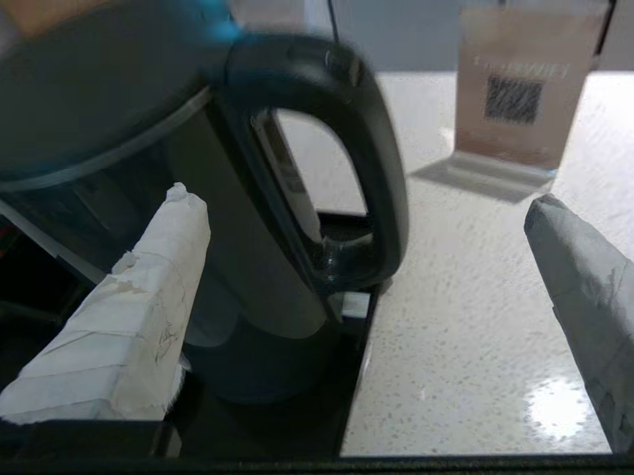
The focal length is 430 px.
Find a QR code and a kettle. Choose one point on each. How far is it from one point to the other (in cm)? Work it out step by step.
QR code: pixel (512, 93), depth ~ 35.9 cm
Kettle: pixel (122, 107), depth ~ 15.4 cm
Gap across the image ~ 24.1 cm
Depth gap = 35.9 - 15.4 = 20.5 cm
Straight-line distance = sqrt(gap across the image**2 + depth gap**2) = sqrt(24.1**2 + 20.5**2) = 31.6 cm
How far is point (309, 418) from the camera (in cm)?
30.7
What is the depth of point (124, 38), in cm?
18.8
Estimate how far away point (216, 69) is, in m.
0.16
